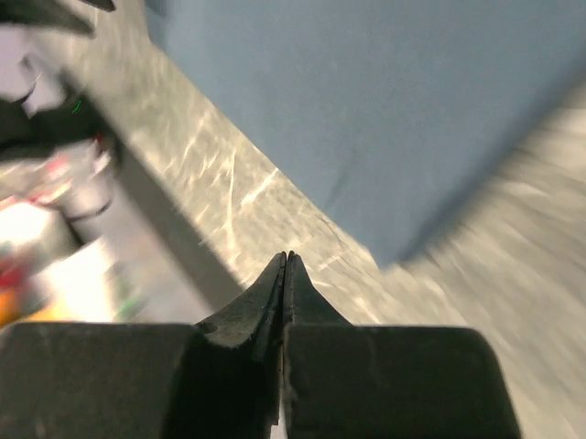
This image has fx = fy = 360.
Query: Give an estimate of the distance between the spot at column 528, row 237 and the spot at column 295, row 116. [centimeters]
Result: 13.0
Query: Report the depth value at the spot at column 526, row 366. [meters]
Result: 0.174
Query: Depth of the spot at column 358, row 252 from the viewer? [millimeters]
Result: 232
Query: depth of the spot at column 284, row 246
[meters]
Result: 0.292
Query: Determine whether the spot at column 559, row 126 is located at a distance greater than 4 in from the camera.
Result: Yes
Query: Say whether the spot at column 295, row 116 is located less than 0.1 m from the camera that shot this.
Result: No
